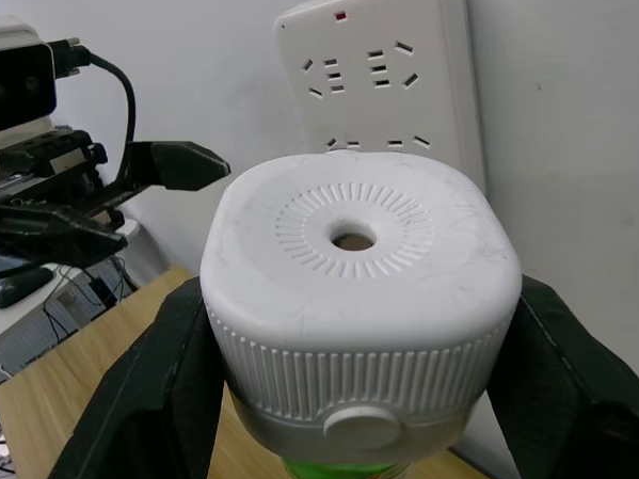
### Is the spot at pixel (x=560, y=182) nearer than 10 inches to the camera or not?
yes

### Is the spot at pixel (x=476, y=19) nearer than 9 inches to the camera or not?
yes

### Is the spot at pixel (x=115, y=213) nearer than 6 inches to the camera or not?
no

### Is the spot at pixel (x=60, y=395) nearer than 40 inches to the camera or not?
yes

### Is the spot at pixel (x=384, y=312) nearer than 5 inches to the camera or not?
yes

